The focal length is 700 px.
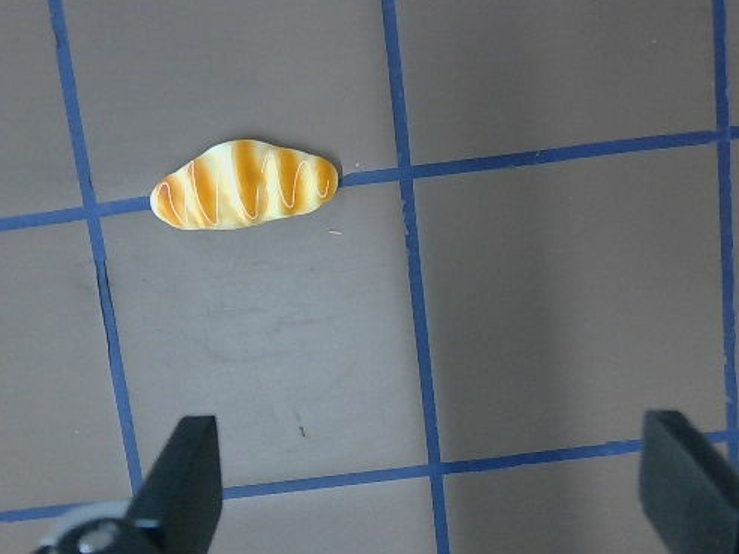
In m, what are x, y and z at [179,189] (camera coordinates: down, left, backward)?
(-0.063, 0.137, -0.506)

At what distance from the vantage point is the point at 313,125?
51.7 cm

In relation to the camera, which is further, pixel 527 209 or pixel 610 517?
pixel 610 517

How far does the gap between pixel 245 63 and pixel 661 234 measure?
1.105 ft

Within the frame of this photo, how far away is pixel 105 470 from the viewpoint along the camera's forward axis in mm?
570

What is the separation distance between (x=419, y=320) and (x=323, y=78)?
0.643ft

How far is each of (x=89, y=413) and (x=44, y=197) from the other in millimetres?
172

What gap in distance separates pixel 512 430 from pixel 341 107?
28.4 cm

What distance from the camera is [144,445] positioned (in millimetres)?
565

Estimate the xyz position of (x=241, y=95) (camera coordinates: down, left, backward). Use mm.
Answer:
(-134, 94, -513)

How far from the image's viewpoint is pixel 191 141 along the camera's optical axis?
1.707 ft

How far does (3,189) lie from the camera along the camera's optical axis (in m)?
0.528

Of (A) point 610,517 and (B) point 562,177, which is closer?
(B) point 562,177

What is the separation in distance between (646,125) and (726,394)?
0.729 feet

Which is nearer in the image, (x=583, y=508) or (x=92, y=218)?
(x=92, y=218)

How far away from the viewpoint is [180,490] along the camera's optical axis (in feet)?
0.382

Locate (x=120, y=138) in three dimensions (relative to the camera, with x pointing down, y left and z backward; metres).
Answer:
(-0.103, 0.184, -0.520)

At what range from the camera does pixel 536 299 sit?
0.541 metres

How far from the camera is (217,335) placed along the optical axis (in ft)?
1.798

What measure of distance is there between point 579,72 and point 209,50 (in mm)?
270

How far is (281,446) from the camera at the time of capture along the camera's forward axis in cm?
56.4
